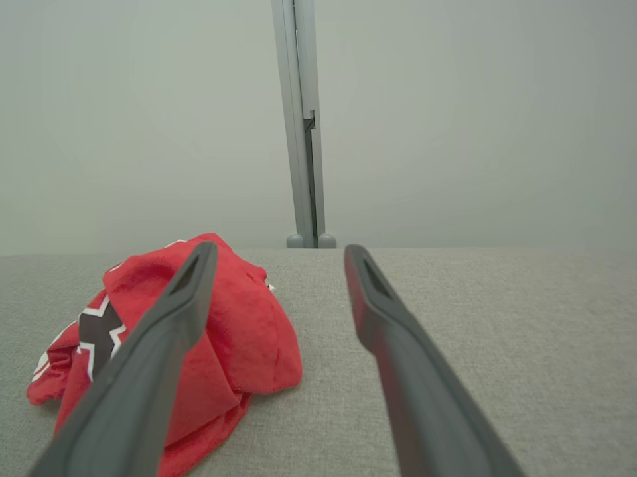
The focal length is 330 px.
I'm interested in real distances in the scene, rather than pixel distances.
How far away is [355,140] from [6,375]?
576mm

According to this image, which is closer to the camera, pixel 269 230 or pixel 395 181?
pixel 395 181

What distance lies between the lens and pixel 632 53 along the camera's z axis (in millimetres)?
507

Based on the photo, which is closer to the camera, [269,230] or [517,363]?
[517,363]

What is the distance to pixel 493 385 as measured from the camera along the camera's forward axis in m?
0.224

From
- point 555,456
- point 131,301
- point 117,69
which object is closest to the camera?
point 131,301

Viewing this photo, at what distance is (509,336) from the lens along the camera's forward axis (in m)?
0.264

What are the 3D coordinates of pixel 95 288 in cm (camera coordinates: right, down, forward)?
(-25.9, 5.8, 34.8)

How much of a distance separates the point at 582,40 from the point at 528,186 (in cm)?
23.6

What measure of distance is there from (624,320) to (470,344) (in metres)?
0.135

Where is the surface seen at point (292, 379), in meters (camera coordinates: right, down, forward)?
(-0.017, 0.094, 0.214)

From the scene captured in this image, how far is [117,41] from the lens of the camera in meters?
0.557

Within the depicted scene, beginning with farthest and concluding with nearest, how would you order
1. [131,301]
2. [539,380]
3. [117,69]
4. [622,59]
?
[117,69] > [622,59] > [539,380] > [131,301]

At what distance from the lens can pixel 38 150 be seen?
2.200 ft

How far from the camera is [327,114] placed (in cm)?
59.0

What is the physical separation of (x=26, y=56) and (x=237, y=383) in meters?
0.818

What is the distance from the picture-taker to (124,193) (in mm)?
703

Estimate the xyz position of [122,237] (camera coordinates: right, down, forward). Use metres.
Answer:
(-0.490, -0.003, 0.760)

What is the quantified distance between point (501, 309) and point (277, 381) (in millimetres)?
205

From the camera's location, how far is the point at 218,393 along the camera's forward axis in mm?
174

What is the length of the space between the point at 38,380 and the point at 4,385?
6.3 centimetres

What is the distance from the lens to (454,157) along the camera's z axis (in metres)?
0.605

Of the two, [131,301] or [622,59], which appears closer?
[131,301]
